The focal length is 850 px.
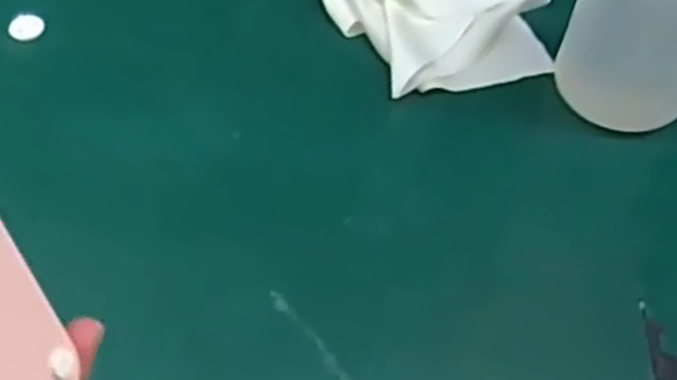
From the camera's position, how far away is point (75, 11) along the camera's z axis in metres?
0.511

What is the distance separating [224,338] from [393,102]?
170mm

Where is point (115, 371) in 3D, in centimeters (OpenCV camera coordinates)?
(-9.8, 7.9, 37.0)

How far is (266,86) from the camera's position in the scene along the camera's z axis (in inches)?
19.13

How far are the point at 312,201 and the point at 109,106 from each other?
0.423ft

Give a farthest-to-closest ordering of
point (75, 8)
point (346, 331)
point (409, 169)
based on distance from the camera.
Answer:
point (75, 8) → point (409, 169) → point (346, 331)

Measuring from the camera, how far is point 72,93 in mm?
471

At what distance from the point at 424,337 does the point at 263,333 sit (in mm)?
73

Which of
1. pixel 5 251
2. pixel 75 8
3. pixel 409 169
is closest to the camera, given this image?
pixel 5 251

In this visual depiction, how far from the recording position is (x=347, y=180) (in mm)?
447

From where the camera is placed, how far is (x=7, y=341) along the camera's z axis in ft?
0.814

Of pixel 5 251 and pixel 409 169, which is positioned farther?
pixel 409 169

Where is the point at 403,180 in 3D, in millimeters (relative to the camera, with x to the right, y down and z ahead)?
(34, -5, 448)

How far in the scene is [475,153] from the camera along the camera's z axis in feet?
1.515

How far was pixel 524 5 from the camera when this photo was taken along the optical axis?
0.529m

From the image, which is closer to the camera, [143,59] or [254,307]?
[254,307]

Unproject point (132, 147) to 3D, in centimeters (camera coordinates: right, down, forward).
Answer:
(-11.0, -2.3, 45.0)

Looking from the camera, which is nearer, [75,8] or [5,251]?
[5,251]

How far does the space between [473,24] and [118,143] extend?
220 millimetres

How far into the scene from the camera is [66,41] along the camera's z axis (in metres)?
0.496

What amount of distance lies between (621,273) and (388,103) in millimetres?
152

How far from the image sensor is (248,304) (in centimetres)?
39.7

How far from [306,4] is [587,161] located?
19.2 centimetres
